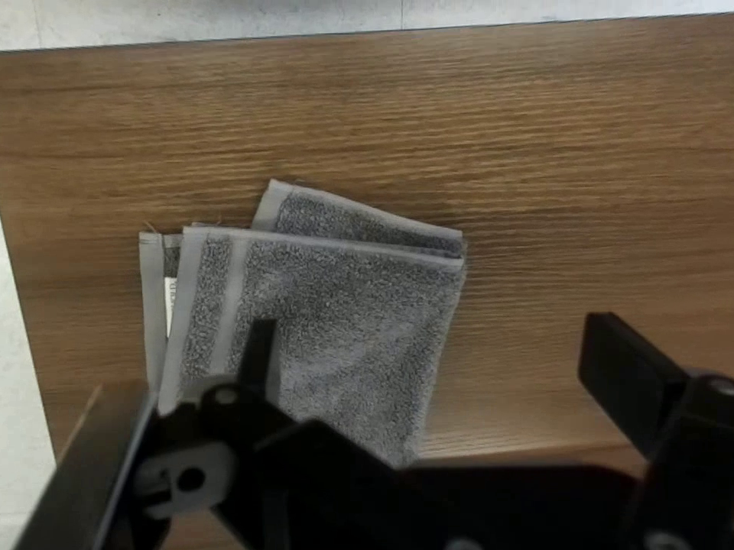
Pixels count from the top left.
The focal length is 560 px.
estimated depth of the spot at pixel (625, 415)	14.1 centimetres
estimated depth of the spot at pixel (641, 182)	36.3 centimetres
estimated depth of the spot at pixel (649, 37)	33.6 centimetres
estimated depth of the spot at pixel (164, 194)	33.0 centimetres
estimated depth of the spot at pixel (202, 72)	31.1 centimetres
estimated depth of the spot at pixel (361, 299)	33.5 centimetres
